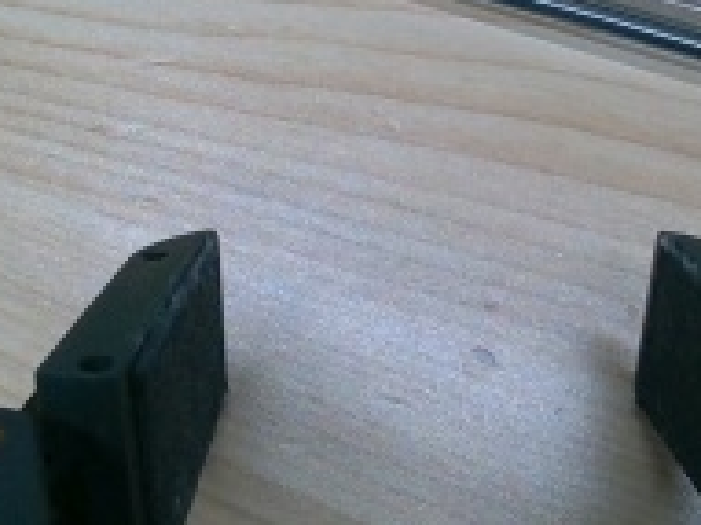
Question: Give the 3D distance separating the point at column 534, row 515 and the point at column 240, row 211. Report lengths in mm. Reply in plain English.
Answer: Measured in 3D, the distance from the point at column 534, row 515 to the point at column 240, row 211 is 60 mm.

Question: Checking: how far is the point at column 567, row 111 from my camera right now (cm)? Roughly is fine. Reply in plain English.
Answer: Measured from the camera, the point at column 567, row 111 is 13 cm away.

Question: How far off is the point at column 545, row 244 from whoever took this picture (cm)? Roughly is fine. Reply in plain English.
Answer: The point at column 545, row 244 sits 12 cm from the camera.

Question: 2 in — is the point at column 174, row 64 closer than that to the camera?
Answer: no

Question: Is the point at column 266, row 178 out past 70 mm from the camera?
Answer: yes

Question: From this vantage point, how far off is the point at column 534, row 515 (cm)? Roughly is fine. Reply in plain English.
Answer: In camera coordinates, the point at column 534, row 515 has a depth of 10 cm.

